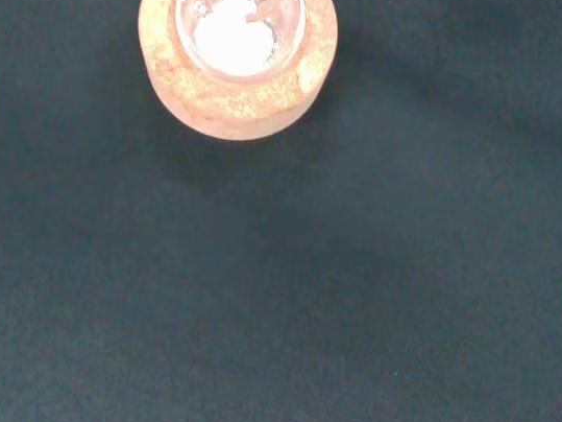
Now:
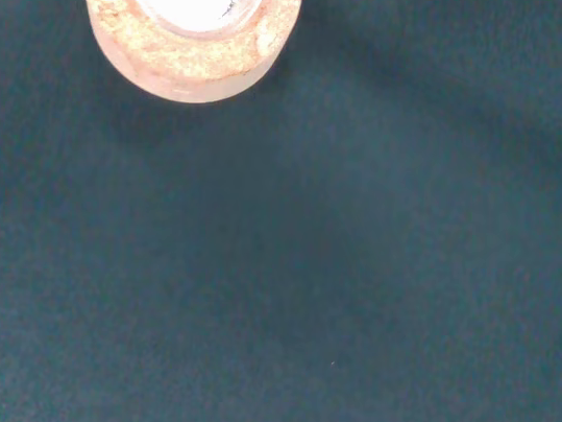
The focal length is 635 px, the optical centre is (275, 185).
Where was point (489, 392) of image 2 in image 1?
[554, 395]
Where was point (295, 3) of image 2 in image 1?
[332, 42]
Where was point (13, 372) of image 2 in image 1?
[103, 395]
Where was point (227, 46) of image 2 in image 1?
[272, 87]
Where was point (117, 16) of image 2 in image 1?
[172, 71]
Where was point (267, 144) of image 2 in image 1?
[316, 172]
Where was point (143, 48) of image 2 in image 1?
[197, 97]
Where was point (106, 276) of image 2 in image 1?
[179, 303]
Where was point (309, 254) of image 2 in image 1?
[364, 271]
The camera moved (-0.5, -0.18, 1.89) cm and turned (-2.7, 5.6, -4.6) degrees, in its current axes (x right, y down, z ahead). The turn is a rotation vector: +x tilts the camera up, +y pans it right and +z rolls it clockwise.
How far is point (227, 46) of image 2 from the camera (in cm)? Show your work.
In image 1: (272, 87)
Lens distortion: small
With the camera's turn undone = (272, 87) rotated by (2.7, -5.6, 4.6) degrees = (219, 53)
Disparity in x = 219 - 227 = -8 px, too small to triangulate
Depth ~ 22.6 cm
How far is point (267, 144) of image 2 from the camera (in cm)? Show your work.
In image 1: (316, 172)
Lens distortion: small
With the camera's turn undone = (316, 172) rotated by (2.7, -5.6, 4.6) degrees = (256, 143)
Disparity in x = 256 - 267 = -11 px
Pixels from centre = 256 - 275 = -19 px
Depth = (focal length * move right - pixels from centre * move ahead) / disparity = (635 * (-0.5) - (-19) * 1.89) / (-11) = (-317.5 - (-35.91)) / (-11) = -281.59 / (-11) = 25.6 cm
